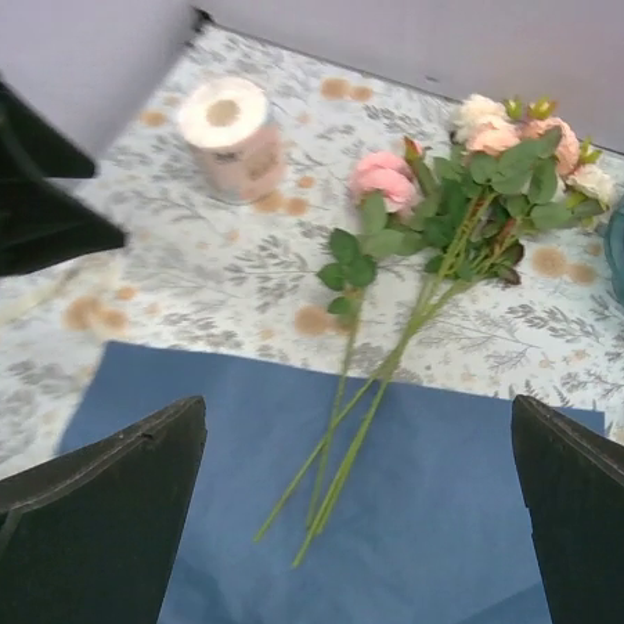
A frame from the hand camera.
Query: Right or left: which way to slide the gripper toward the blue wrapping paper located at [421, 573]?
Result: right
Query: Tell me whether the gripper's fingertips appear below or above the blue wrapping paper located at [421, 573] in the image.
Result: above
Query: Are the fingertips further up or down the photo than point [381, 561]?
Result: up
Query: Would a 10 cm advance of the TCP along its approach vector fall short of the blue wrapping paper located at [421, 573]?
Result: nope
